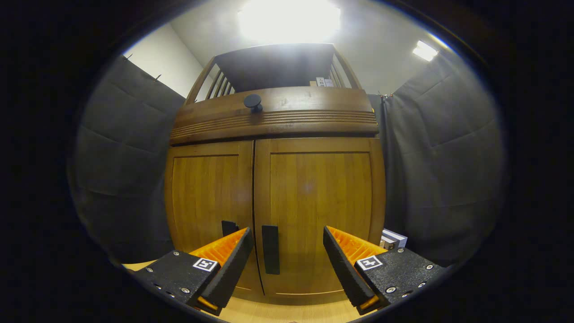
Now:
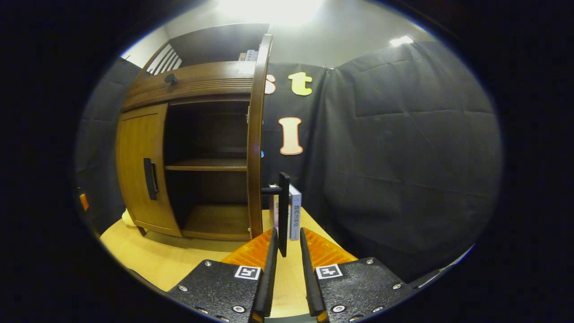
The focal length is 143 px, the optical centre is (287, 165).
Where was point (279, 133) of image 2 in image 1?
hidden
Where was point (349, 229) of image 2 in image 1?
hidden
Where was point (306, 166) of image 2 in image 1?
hidden
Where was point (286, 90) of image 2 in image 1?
hidden
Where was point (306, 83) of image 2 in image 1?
hidden
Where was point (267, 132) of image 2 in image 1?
hidden
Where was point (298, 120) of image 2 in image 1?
hidden
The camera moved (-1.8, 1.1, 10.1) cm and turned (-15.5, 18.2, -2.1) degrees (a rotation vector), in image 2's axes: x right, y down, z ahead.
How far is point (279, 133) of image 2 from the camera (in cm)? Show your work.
Match in image 1: hidden, so can't triangulate
Depth by eye ≈ 105.6 cm
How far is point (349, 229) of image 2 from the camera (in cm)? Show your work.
Match in image 1: hidden, so can't triangulate
Depth by eye ≈ 70.5 cm
